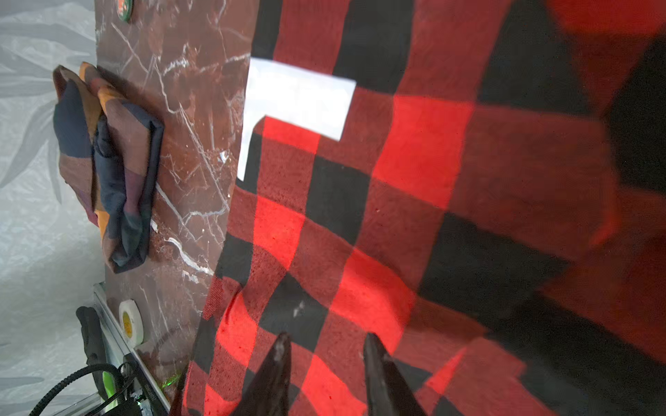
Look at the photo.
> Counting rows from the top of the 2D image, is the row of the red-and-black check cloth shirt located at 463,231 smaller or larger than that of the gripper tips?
Smaller.
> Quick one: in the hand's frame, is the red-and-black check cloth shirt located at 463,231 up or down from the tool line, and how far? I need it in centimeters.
3.9 cm up.
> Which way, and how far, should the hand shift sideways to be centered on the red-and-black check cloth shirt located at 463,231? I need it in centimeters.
5.6 cm to the right.
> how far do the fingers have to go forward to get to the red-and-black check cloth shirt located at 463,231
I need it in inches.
0.6 in.
